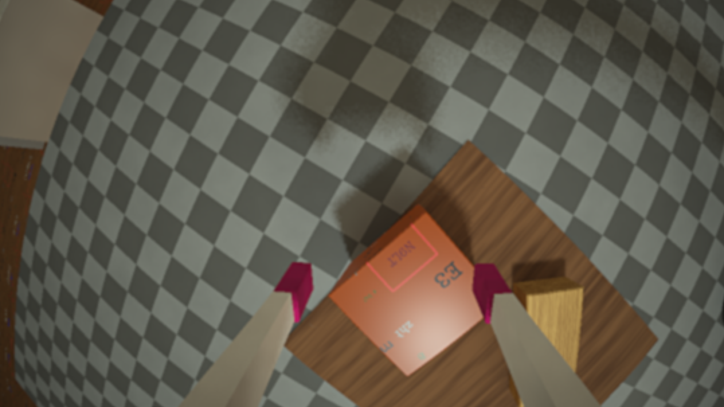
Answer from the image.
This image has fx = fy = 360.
Input: The box at <410, 292> and the block at <552, 316>: which is further from the camera?
Output: the block
Input: depth of point <281, 106>
Output: 32 centimetres
Input: Could you estimate how far point <603, 344> is from the camera?
Output: 30 centimetres
Input: Compared with point <410, 194>, is point <10, 77> farther from the camera? Yes or no?
Output: yes
Input: Compute the depth of point <101, 73> in camera coordinates.
Output: 35 centimetres
